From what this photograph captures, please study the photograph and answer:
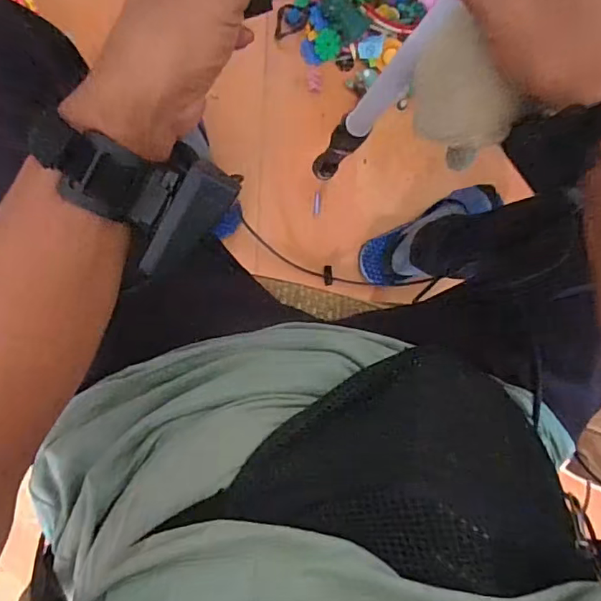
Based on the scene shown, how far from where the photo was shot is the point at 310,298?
0.563 meters

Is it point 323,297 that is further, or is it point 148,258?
point 323,297

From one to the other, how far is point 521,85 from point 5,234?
29.8 cm

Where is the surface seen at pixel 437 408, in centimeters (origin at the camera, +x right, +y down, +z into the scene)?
(8.1, 6.4, 30.9)

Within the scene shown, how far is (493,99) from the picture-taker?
0.327 metres

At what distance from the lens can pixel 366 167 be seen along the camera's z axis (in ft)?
2.813

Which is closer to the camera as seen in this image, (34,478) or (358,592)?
(358,592)

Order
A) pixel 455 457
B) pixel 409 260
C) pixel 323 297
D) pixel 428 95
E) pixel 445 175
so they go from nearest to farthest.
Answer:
pixel 455 457, pixel 428 95, pixel 323 297, pixel 409 260, pixel 445 175

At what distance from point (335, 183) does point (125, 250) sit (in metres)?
0.608

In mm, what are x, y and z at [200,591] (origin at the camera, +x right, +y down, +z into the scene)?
(-45, 131, 235)

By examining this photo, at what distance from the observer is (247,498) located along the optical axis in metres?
0.279

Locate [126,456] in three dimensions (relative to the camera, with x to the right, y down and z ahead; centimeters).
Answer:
(-11.4, 10.2, 34.0)

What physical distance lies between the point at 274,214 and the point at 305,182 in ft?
0.249

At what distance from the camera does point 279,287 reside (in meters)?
0.559

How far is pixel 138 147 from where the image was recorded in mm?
261

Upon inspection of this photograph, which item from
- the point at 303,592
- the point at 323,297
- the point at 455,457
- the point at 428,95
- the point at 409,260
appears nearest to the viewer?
the point at 303,592

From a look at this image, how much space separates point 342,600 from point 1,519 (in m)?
0.185

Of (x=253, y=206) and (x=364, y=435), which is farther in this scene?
(x=253, y=206)

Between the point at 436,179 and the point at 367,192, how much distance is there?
0.119 meters

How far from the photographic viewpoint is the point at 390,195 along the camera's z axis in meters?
0.890

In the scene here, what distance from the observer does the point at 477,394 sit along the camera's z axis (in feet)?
1.049

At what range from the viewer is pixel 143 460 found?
33.8 cm

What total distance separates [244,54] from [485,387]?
72.1 cm
